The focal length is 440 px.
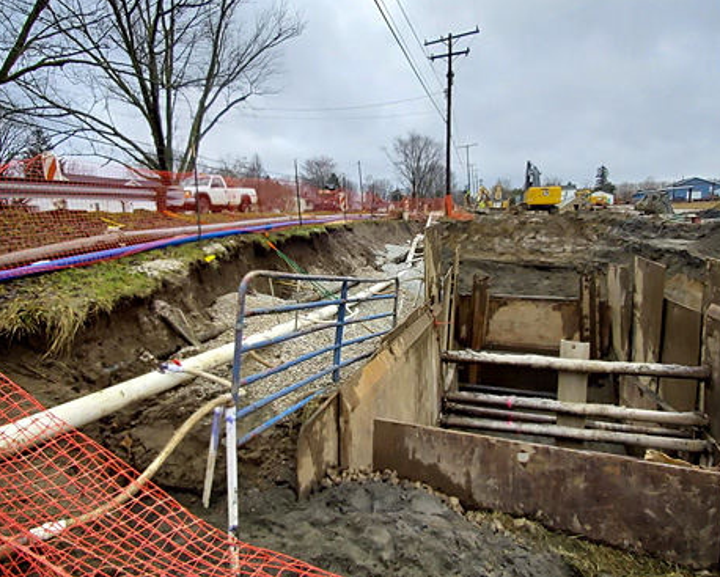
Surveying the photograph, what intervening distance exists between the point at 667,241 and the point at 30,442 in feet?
45.3

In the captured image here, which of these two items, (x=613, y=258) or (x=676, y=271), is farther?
(x=613, y=258)

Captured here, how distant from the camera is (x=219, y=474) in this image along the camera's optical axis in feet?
10.3

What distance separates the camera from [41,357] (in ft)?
12.9

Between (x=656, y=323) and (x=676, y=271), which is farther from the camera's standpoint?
(x=676, y=271)

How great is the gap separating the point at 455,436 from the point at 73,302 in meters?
3.98

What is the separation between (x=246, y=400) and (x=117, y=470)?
1343mm

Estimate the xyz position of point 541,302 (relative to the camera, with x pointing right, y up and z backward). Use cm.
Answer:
(444, -35, -1107)

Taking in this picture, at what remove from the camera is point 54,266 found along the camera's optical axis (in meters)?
5.03

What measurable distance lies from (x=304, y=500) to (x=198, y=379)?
1.69 m

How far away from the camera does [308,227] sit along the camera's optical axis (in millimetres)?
13194

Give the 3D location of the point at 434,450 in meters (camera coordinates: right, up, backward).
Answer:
(0.64, -1.40, -3.87)

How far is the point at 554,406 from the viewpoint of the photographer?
6.30 meters

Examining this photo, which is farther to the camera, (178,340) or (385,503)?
(178,340)

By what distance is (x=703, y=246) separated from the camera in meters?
10.5

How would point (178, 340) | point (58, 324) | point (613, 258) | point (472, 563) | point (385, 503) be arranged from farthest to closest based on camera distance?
1. point (613, 258)
2. point (178, 340)
3. point (58, 324)
4. point (385, 503)
5. point (472, 563)

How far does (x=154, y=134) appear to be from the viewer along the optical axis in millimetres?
15723

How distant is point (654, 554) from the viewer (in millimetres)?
3309

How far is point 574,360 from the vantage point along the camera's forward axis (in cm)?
660

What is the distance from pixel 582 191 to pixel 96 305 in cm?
4985

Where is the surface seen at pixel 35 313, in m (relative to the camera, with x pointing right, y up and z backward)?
(-3.04, -0.24, -4.02)

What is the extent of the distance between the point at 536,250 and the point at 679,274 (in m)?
7.72

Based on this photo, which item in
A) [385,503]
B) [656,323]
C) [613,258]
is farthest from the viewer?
[613,258]
